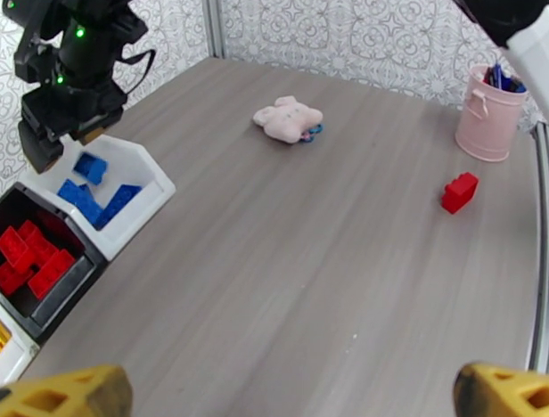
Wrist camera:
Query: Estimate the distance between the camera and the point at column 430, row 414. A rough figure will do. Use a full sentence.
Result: The point at column 430, row 414 has a depth from the camera of 25 centimeters.
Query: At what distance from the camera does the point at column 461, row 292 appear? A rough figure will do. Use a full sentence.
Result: The distance between the lens and the point at column 461, row 292 is 33 centimeters.
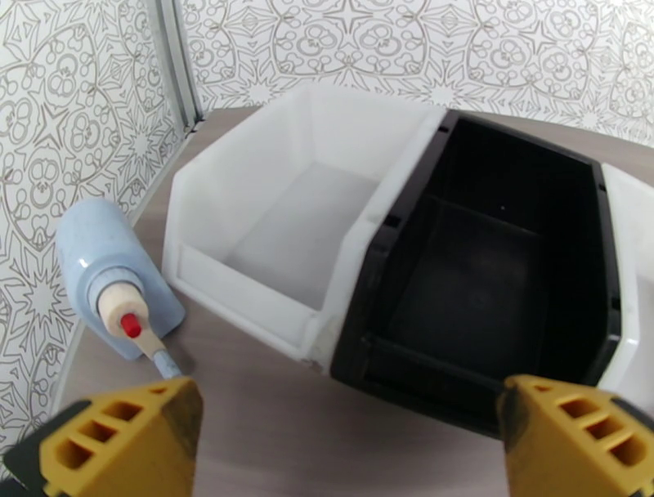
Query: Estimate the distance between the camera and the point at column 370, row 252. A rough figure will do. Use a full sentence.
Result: The point at column 370, row 252 has a depth from the camera of 14 centimeters.
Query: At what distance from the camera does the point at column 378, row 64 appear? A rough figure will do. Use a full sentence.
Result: The distance between the lens and the point at column 378, row 64 is 39 centimeters.
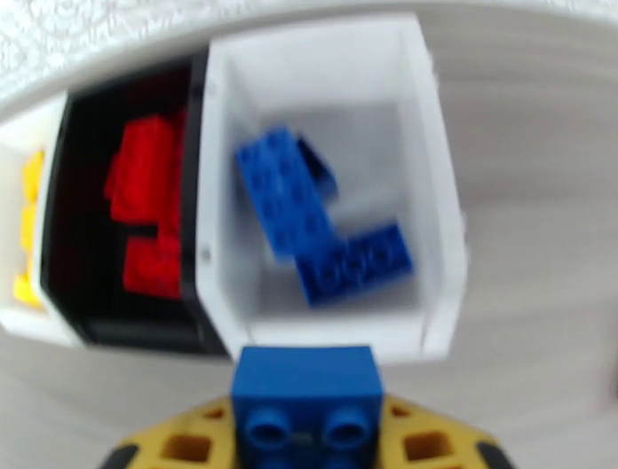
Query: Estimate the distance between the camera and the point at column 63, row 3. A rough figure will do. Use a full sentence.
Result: The point at column 63, row 3 has a depth from the camera of 25 centimeters.
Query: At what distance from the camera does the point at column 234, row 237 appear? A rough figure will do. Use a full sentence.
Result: The distance between the lens and the point at column 234, row 237 is 19 centimeters.
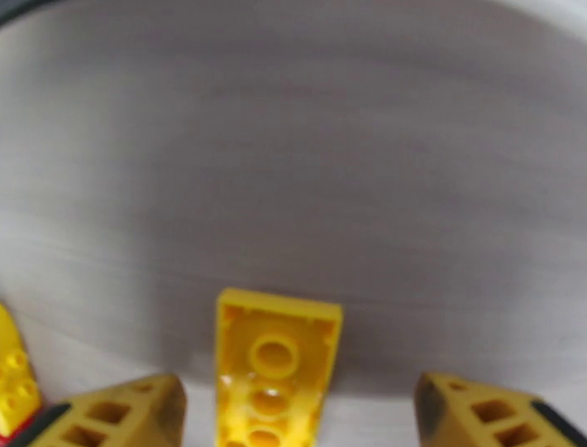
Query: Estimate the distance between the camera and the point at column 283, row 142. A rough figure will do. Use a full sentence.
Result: The point at column 283, row 142 has a depth from the camera of 9 centimeters.
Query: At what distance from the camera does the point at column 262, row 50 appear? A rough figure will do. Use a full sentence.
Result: The distance between the lens and the point at column 262, row 50 is 9 centimeters.
